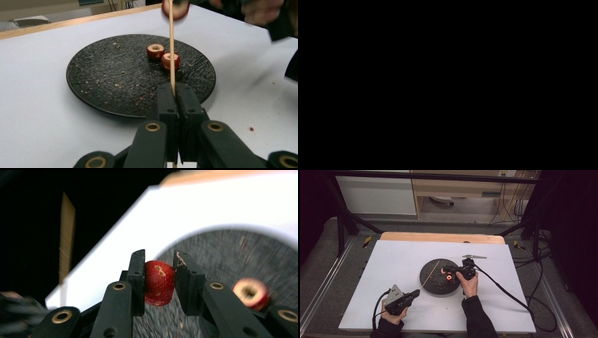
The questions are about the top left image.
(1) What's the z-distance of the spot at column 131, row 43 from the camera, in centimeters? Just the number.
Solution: 33.0
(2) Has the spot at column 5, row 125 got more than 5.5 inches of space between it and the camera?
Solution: Yes.
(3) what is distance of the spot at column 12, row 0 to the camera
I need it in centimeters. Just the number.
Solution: 118.3
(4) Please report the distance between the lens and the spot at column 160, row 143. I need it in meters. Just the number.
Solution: 0.061
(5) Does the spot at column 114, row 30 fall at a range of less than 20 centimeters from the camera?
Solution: No.
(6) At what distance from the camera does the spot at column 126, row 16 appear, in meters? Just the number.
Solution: 0.495
